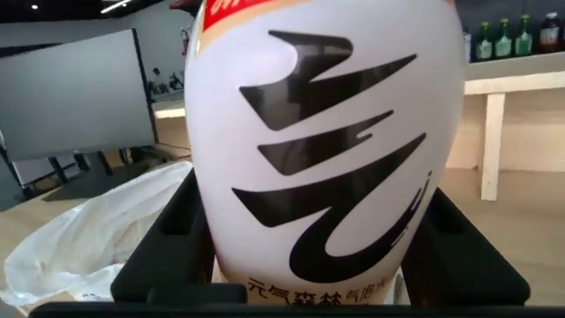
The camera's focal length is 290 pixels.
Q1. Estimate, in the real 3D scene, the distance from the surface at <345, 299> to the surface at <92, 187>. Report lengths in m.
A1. 0.902 metres

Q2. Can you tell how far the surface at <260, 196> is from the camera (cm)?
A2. 6.5 centimetres

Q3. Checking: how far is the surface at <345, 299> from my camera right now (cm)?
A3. 8.1 centimetres

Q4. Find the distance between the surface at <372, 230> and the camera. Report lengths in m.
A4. 0.069 metres

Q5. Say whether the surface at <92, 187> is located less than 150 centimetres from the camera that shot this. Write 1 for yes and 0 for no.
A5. 1

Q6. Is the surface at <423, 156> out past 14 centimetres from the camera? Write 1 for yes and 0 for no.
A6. 0

